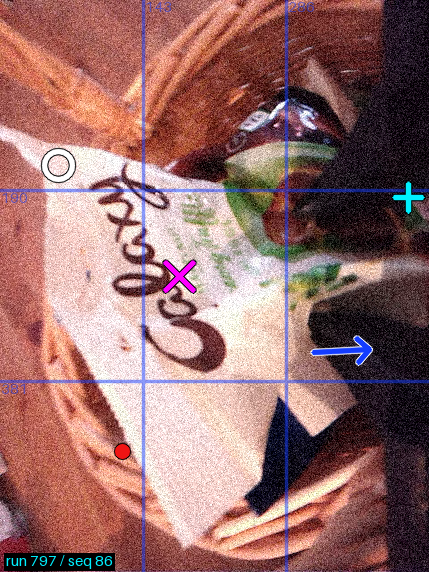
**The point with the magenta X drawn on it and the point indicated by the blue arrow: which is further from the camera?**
The point with the magenta X drawn on it

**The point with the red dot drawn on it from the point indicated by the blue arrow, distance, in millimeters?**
Approx. 114 millimeters

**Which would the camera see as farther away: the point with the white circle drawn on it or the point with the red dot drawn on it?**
The point with the red dot drawn on it

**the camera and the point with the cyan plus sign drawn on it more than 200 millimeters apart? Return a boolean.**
False

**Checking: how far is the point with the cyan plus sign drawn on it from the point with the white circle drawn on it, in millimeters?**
Approx. 99 millimeters

